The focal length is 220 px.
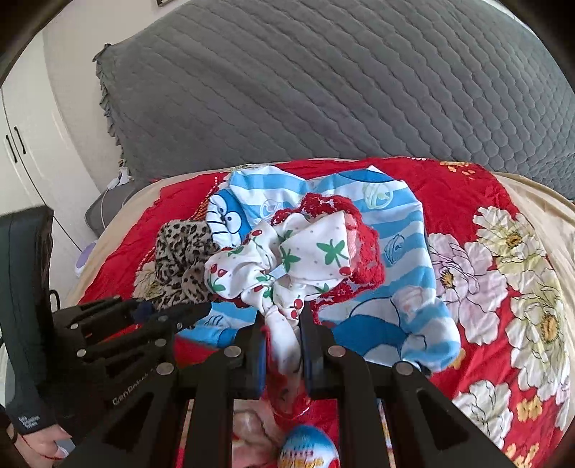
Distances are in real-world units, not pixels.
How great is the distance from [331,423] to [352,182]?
0.270 m

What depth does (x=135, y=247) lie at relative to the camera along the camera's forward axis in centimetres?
36.0

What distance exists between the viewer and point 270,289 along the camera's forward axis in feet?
0.347

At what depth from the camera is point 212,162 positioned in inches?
21.53

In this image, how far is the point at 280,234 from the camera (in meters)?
0.116

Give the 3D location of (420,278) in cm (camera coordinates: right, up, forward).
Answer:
(12.9, -2.7, 18.2)

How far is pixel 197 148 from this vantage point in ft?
1.737

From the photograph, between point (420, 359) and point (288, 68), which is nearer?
point (420, 359)

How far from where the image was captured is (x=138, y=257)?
1.131 ft

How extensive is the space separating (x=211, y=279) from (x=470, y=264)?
29.7 cm

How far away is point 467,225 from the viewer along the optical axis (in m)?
0.249

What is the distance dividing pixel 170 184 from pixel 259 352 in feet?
1.903

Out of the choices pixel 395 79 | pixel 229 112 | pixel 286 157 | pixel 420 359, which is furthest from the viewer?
pixel 286 157

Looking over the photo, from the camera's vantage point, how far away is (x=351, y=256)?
0.335 feet

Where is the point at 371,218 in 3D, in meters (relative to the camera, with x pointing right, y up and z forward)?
(0.108, 0.041, 0.264)

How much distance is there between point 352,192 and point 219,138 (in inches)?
16.19

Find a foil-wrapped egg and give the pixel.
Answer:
(309,446)

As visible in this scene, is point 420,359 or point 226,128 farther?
point 226,128
